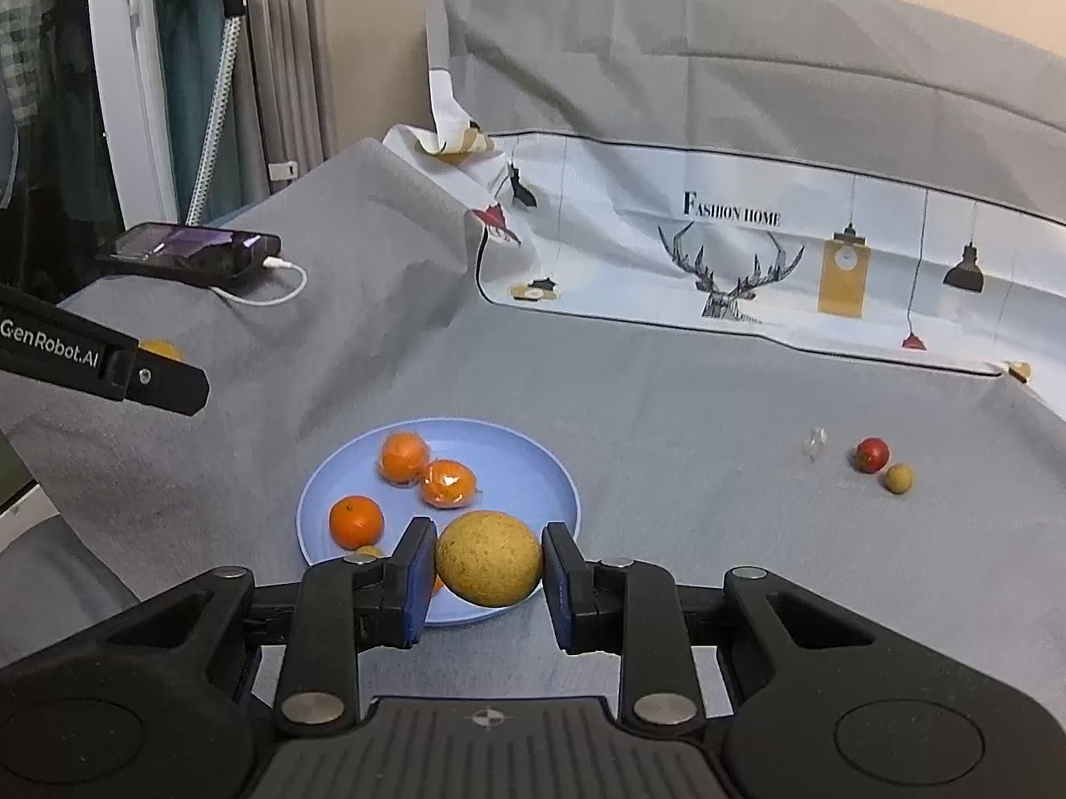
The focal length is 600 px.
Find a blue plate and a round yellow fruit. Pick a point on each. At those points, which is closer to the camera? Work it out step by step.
Blue plate: at (536, 466), depth ≈ 45.7 cm
Round yellow fruit: at (489, 558), depth ≈ 12.6 cm
Comparison: 12.6 < 45.7
Answer: round yellow fruit
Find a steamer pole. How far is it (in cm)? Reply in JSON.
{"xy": [215, 111], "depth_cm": 74.1}
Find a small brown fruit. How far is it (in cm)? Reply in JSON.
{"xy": [898, 478], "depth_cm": 42.4}
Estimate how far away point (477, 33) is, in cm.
72.2
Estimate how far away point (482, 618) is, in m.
0.35
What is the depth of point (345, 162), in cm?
55.5
